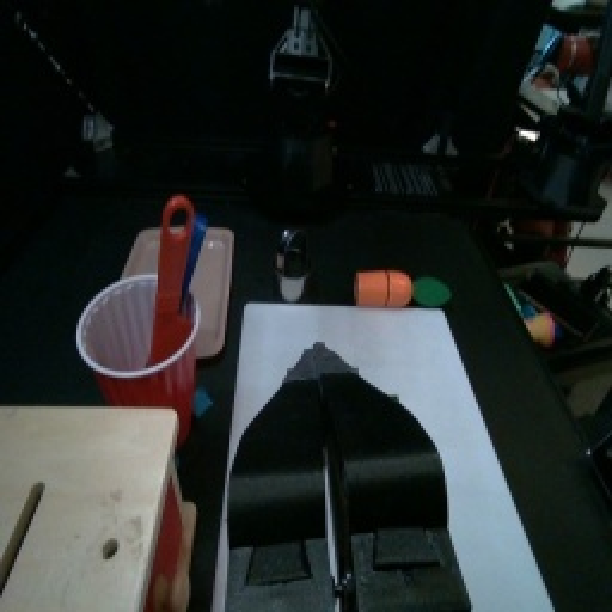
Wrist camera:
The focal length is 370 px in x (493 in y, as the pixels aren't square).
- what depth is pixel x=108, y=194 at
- From the lens, pixel x=108, y=194 is about 61.3 centimetres away.
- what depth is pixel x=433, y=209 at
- From the lens, pixel x=433, y=209 is about 63.3 centimetres away.
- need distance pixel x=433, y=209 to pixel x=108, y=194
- The straight-line distance between pixel x=433, y=209 and pixel x=108, y=194 is 55.1 centimetres.
